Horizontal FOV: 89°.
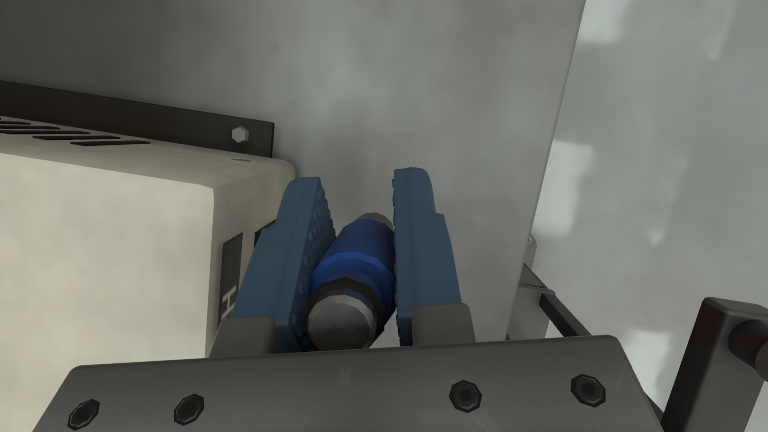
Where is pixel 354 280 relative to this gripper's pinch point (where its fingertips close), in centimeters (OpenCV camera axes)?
(0.0, 1.3, -5.0)

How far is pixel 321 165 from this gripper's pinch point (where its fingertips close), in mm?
140

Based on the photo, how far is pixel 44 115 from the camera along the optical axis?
0.853 feet

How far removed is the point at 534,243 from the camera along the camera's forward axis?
1134mm

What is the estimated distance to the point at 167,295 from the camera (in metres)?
0.15

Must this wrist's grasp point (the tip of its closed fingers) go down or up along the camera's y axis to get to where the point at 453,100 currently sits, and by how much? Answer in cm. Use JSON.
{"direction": "up", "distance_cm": 7.4}

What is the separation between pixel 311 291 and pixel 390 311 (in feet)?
0.06

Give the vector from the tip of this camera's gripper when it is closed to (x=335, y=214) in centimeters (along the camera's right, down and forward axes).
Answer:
(-2.7, -0.2, 13.7)

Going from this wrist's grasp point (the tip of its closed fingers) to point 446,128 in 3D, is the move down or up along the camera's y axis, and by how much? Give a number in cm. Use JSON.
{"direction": "up", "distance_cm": 5.7}

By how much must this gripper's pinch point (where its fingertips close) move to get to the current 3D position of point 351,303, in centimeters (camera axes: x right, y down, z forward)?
(0.0, 1.6, -5.4)

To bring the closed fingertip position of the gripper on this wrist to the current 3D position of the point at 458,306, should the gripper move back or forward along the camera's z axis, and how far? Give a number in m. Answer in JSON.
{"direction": "back", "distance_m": 0.054}

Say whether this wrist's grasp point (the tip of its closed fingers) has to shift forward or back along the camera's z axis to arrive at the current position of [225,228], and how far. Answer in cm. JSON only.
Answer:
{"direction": "forward", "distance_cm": 2.6}

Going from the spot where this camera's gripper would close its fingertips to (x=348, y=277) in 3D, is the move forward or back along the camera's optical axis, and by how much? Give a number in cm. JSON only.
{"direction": "back", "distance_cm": 4.4}

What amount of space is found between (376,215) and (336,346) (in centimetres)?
7.1

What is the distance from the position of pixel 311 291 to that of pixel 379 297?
0.055 feet

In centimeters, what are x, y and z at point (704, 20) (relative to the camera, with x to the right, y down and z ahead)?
(84.2, -51.4, 103.4)

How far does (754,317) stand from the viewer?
0.28 meters

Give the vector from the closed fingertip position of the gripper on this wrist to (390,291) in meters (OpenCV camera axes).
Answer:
(0.008, 0.017, -0.039)

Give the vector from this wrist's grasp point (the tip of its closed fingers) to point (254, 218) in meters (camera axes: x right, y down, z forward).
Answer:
(-0.056, 0.001, 0.058)

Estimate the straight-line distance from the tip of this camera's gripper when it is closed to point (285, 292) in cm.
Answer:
5.0
